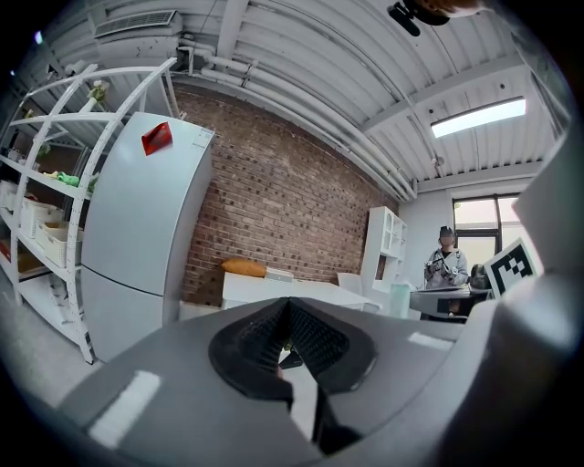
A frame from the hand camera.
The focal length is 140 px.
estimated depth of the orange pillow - 42 inches
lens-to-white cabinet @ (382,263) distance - 88 inches
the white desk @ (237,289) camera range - 30 inches
